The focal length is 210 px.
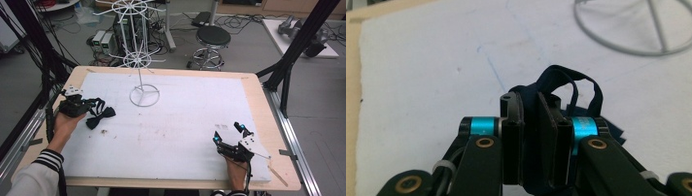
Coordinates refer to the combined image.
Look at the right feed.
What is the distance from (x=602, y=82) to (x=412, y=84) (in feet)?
0.61

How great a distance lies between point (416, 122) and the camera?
182 millimetres

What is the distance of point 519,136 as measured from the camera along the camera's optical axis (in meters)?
0.08

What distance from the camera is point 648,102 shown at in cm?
19.0

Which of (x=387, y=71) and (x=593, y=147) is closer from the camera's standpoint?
(x=593, y=147)

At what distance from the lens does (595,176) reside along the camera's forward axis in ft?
0.20

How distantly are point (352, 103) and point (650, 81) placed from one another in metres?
0.30

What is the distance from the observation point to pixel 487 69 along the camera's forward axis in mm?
214

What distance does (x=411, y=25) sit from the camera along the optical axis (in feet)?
0.84

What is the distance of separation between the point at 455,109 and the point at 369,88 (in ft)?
0.32

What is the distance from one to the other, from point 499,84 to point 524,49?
2.05 inches

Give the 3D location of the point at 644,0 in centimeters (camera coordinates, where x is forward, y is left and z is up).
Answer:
(27.1, -15.7, 12.2)

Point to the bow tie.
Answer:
(555, 76)

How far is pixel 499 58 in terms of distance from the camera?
0.22m

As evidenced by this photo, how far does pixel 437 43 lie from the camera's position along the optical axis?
23.7 centimetres

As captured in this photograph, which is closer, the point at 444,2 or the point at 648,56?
the point at 648,56

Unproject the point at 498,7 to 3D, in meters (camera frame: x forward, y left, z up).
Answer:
(0.271, 0.027, 0.117)

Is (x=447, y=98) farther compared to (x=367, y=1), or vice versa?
(x=367, y=1)
